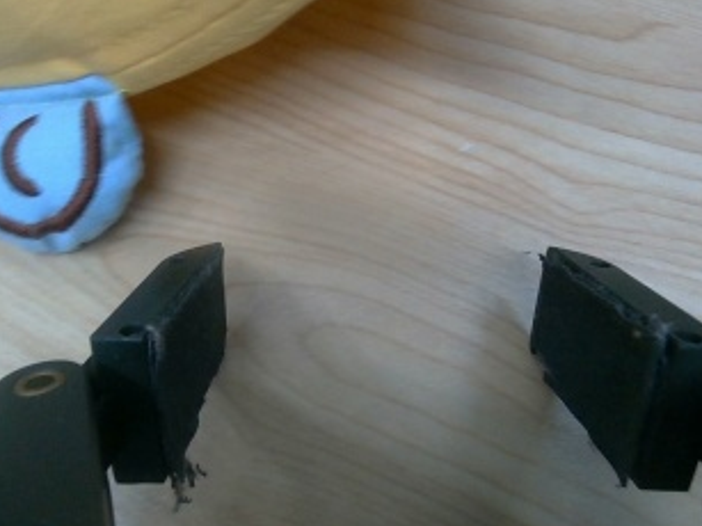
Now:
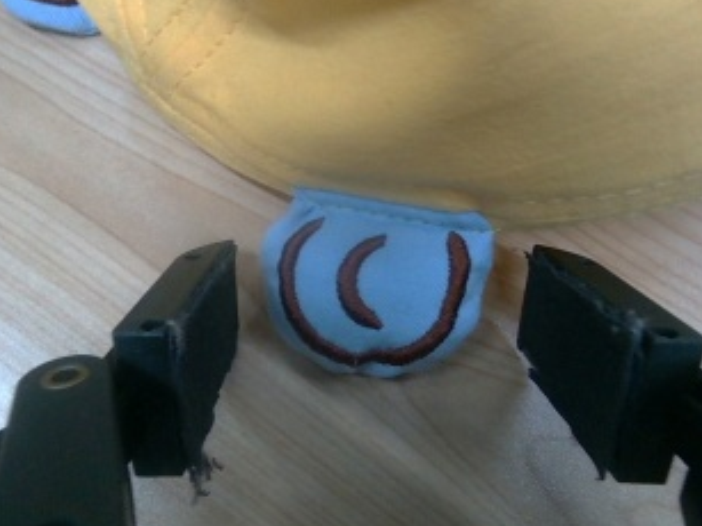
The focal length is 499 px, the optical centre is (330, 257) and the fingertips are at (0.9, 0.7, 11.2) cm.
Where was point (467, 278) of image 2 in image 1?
[101, 136]
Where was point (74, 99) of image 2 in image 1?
out of view
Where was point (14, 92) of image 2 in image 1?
out of view
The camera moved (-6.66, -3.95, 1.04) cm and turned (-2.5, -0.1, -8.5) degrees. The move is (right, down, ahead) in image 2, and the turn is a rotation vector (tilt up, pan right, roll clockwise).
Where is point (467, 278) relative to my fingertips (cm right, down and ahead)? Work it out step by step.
Same point in image 1: (101, 136)
Lens distortion: small
Corrected for the turn = (101, 136) rotated by (2.5, 0.1, 8.5) degrees = (121, 80)
Parallax in x = 121 - 467 = -346 px
Pixels from centre = 121 - 330 = -209 px
Depth = (focal length * move right - pixels from centre * move ahead) / parallax = (499 * (-6.66) - (-209) * 1.04) / (-346) = (-3323.34 - (-217.36)) / (-346) = -3105.98 / (-346) = 9.0 cm
Right of the camera = (x - centre x) * depth / focal length = (467 - 330) * 9.0 / 499 = 2.5 cm
Down from the camera = (y - centre y) * depth / focal length = (278 - 257) * 9.0 / 499 = 0.4 cm
From the fingertips = (right, down, depth) - fingertips = (2.5, 0.4, 9.0) - (0.9, 0.7, 11.2) = (1.6, -0.3, -2.2) cm
Would closing now pinch that exact spot? yes
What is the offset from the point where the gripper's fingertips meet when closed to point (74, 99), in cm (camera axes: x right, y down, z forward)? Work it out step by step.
Same point in image 1: out of view, so can't triangulate
Estimated depth ≈ 12.9 cm
Right of the camera = (x - centre x) * depth / focal length = (74 - 330) * 12.9 / 499 = -6.6 cm
Down from the camera = (y - centre y) * depth / focal length = (99 - 257) * 12.9 / 499 = -4.1 cm
From the fingertips = (right, down, depth) - fingertips = (-6.6, -4.1, 12.9) - (0.9, 0.7, 11.2) = (-7.5, -4.8, 1.7) cm
Would closing now pinch that exact spot? no
